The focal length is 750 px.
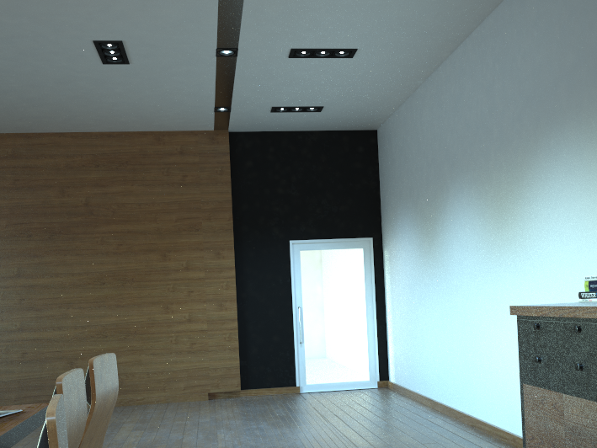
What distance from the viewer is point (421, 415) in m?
7.93

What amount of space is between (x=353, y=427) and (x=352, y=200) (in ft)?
13.5

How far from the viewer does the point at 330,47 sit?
24.0 feet

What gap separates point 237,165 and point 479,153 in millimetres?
4487

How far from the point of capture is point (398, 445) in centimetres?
638

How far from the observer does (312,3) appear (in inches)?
246

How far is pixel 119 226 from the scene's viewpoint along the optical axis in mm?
10219

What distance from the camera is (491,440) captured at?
6.42m

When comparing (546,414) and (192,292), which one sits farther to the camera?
(192,292)

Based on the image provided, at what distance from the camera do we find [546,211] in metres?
5.54

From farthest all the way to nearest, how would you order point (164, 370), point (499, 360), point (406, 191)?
1. point (164, 370)
2. point (406, 191)
3. point (499, 360)

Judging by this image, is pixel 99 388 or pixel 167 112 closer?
pixel 99 388

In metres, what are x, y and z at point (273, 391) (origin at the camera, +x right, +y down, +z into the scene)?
(-0.36, 2.34, 10.29)

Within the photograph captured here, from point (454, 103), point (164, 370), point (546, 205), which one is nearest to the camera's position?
point (546, 205)

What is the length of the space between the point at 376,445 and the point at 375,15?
12.2 feet

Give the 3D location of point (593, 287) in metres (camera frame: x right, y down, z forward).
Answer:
(1.71, 0.37, 4.27)

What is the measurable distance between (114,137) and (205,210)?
5.11 feet

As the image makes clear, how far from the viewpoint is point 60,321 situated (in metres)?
9.99

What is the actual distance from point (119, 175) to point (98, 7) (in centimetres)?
436

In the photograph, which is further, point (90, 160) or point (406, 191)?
point (90, 160)

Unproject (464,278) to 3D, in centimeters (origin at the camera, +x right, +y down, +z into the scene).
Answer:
(165, 54, 735)

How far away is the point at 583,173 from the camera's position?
500 cm

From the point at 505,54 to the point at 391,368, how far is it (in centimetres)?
538
